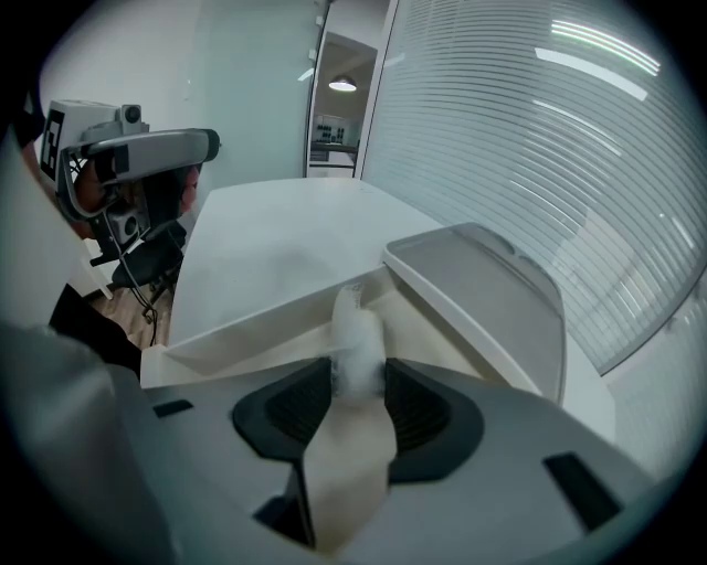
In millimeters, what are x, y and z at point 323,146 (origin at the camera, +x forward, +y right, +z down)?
(1384, -339, -1329)

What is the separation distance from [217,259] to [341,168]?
1.95 m

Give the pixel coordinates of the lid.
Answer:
(486, 290)

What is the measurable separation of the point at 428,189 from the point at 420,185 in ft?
0.11

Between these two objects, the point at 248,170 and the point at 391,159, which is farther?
the point at 248,170

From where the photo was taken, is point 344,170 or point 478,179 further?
point 344,170

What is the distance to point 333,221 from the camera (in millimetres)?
351

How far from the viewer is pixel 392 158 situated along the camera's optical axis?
1.759 feet

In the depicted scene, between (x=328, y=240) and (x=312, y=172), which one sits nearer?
(x=328, y=240)

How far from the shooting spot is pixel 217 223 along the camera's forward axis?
0.945 ft

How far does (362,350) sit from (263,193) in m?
0.53

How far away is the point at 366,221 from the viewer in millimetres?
377

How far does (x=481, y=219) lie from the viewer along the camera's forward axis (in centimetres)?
37.1

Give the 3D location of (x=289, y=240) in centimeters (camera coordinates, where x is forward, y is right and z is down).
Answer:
(27.7, -11.8, -6.9)

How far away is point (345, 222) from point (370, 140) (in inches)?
20.33

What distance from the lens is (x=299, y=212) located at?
1.183 ft

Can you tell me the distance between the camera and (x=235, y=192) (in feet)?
1.40

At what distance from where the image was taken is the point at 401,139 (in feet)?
1.56
